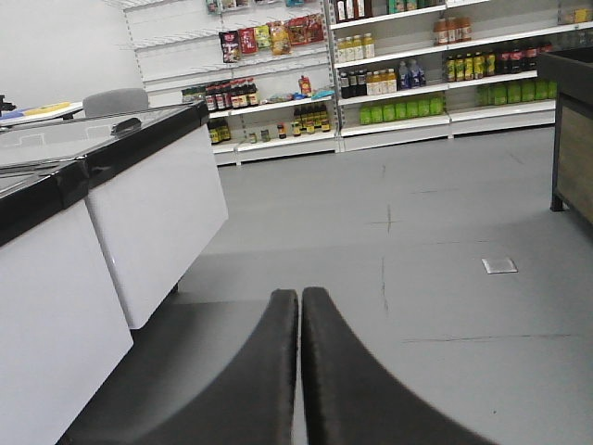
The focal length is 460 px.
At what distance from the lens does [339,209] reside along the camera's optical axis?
2741 mm

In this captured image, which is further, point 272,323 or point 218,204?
point 218,204

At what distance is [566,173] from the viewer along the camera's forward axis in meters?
2.05

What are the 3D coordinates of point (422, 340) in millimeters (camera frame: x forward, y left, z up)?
(1544, -426, -446)

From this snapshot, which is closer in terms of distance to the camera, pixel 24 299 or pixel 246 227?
pixel 24 299

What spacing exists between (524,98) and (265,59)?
2.22m

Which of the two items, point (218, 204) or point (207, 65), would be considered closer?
point (218, 204)

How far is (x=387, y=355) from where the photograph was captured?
4.942 feet

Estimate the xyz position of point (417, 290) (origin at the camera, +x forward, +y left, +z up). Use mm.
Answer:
(1820, -485, -328)

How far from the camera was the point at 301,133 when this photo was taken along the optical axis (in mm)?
4099

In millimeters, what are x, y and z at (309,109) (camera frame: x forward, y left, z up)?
(4145, -133, 892)

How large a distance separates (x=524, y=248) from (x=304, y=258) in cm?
97.9

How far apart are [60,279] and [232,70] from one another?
3.53 m

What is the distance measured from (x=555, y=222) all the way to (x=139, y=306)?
1.87 metres

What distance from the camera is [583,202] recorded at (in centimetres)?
190.6

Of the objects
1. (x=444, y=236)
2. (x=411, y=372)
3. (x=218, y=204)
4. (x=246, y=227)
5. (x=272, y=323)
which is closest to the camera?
(x=272, y=323)

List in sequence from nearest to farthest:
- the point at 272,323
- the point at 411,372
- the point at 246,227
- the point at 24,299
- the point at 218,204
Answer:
the point at 272,323
the point at 24,299
the point at 411,372
the point at 218,204
the point at 246,227

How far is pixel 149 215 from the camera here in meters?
1.38

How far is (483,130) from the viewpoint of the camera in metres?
3.69

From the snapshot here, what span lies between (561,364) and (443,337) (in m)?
0.34

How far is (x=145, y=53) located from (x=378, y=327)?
12.064 ft

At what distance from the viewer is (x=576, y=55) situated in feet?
6.46

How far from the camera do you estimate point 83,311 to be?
1.07 m
